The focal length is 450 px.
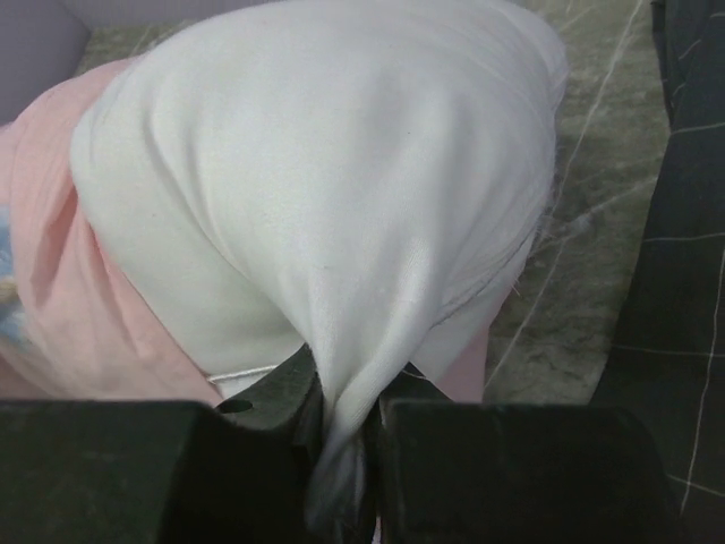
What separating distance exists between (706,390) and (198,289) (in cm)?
32.8

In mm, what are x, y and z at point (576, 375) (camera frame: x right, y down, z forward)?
(170, 88, 368)

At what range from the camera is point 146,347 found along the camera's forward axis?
0.158 m

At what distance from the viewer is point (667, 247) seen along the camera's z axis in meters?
0.345

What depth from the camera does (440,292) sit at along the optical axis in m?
0.106

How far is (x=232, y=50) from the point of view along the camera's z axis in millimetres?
139

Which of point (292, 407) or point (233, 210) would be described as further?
point (233, 210)

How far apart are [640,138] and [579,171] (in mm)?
63

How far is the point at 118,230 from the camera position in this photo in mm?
146

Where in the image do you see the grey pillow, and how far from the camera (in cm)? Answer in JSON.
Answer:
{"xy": [680, 283], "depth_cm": 33.1}

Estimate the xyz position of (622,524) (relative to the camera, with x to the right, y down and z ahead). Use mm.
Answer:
(17, 17, 29)

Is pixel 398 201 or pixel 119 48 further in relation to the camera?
pixel 119 48

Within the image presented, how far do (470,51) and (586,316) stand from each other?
0.987 feet

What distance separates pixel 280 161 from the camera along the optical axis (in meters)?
0.117

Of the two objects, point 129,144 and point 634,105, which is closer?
point 129,144

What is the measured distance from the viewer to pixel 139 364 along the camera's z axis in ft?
0.524

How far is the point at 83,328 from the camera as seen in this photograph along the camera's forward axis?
0.166 meters
